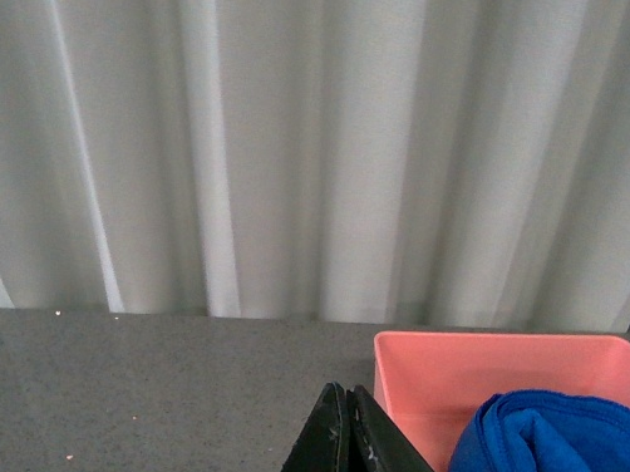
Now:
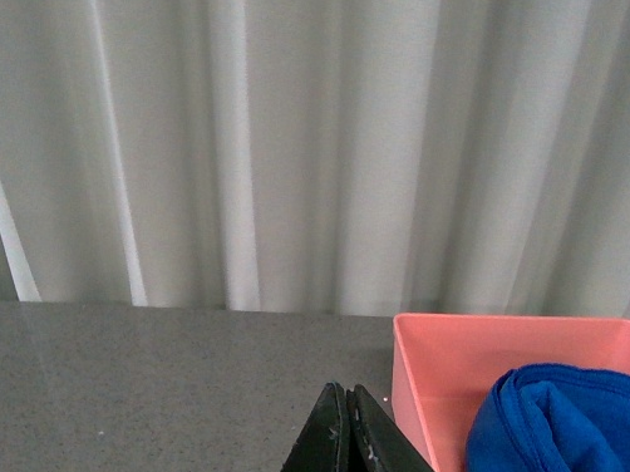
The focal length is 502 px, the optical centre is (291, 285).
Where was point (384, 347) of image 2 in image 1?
[368, 357]
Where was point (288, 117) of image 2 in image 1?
[265, 119]
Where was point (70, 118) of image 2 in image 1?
[35, 118]
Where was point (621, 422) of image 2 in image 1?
[608, 450]
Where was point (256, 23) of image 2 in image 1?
[229, 20]
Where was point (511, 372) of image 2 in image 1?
[495, 398]
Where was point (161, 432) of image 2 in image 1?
[133, 455]
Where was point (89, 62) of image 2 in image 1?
[51, 59]
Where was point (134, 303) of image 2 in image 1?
[111, 309]
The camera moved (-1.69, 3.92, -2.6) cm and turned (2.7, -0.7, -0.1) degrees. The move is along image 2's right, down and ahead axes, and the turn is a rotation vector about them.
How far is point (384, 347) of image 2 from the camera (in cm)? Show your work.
Same point in image 1: (368, 357)
Lens distortion: small
Corrected for the turn = (368, 357) rotated by (-2.7, 0.7, 0.1) degrees = (375, 382)
Shift in y = 382 - 347 = 35 px
Pixels from centre = 382 - 285 = 97 px
Depth = (focal length * move down - pixels from centre * move ahead) / shift = (502 * 3.92 - 97 * (-2.6)) / 35 = (1967.84 - (-252.2)) / 35 = 2220.04 / 35 = 63.4 cm
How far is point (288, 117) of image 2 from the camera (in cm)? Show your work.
Same point in image 1: (265, 119)
Lens distortion: small
Corrected for the turn = (265, 119) rotated by (-2.7, 0.7, 0.1) degrees = (272, 145)
Shift in y = 145 - 117 = 28 px
Pixels from centre = 145 - 285 = -140 px
Depth = (focal length * move down - pixels from centre * move ahead) / shift = (502 * 3.92 - (-140) * (-2.6)) / 28 = (1967.84 - 364) / 28 = 1603.84 / 28 = 57.3 cm
